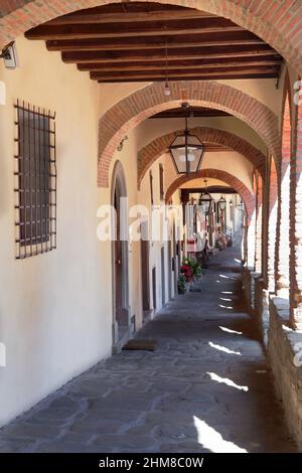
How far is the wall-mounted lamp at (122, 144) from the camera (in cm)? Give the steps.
Opposite edges: (127, 135), (117, 151)
Actual size: about 28.7 cm
Apparent size = sqrt((127 - 117)^2 + (151 - 135)^2) = 19 px
Focal length: about 630 px
Depth = focal length * actual size / apparent size = 630 * 28.7 / 19 = 951.6 cm
